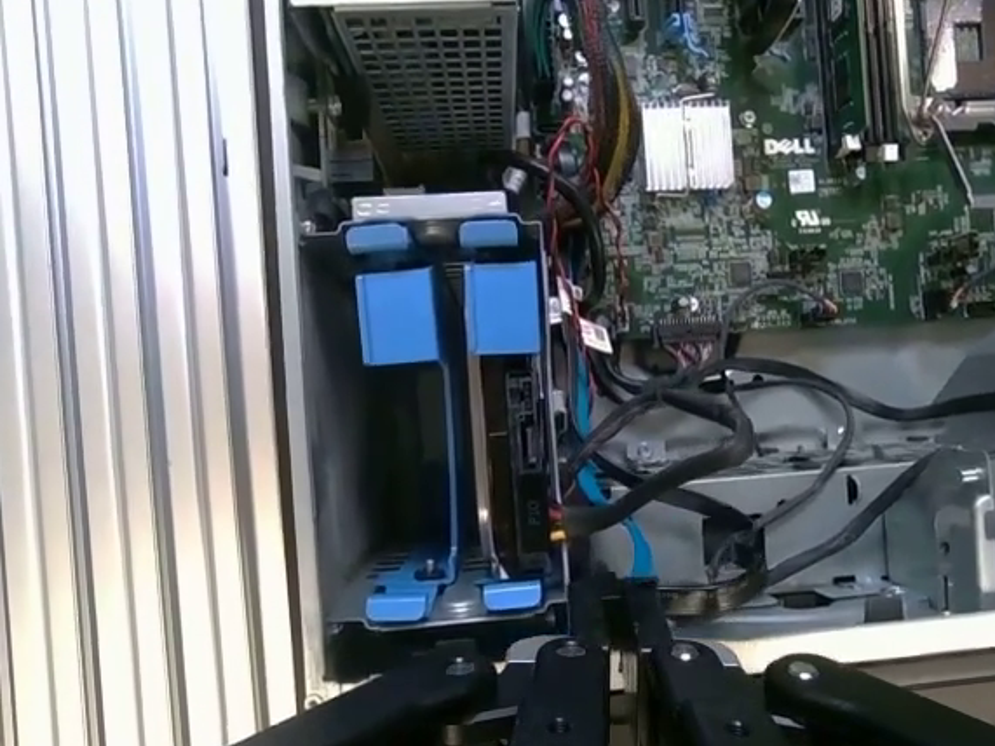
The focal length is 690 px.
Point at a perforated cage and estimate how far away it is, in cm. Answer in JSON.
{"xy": [439, 67], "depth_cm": 22.4}
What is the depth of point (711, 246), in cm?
34.6
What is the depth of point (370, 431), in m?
0.28
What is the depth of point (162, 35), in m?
0.34
